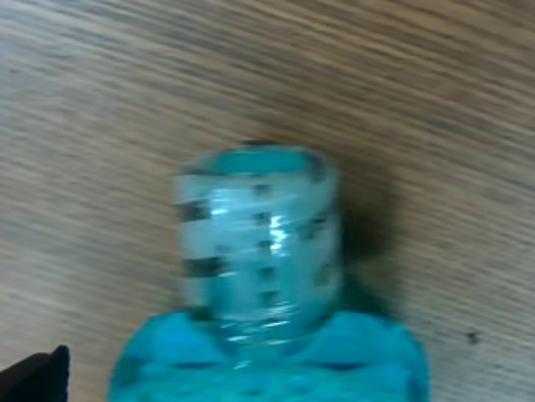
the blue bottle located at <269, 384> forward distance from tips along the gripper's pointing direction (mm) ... 6
